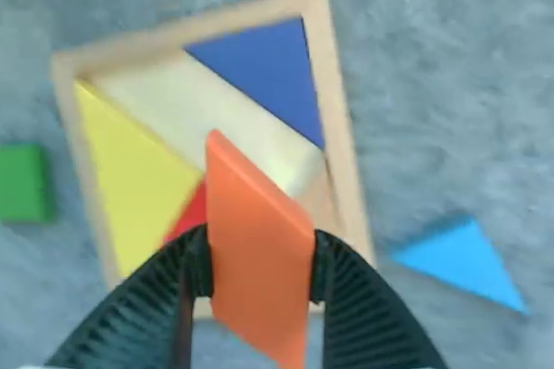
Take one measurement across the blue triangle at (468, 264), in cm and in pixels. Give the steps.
Physical size ≈ 2.1 cm
Edges: (459, 287), (481, 234)
Apparent size = √((481 − 459)² + (287 − 234)²) = 57 px
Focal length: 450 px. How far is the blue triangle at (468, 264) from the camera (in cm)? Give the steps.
Depth = focal length × physical size ÷ apparent size = 450 × 2.1 ÷ 57 = 16.6 cm
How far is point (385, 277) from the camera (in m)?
0.181
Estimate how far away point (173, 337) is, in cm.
8.6
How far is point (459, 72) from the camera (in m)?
0.161
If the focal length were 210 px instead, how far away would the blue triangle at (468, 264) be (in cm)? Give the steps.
Depth = focal length × physical size ÷ apparent size = 210 × 2.1 ÷ 57 = 7.7 cm
